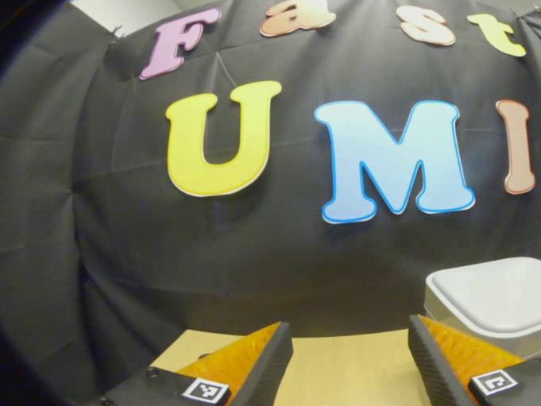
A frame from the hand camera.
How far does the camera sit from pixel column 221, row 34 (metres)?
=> About 0.686 m
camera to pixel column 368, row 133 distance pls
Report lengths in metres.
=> About 0.555 m
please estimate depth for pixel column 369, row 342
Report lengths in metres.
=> About 0.512 m
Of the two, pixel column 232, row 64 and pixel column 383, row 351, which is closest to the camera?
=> Pixel column 383, row 351
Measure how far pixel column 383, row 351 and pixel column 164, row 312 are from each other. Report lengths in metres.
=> About 0.625 m
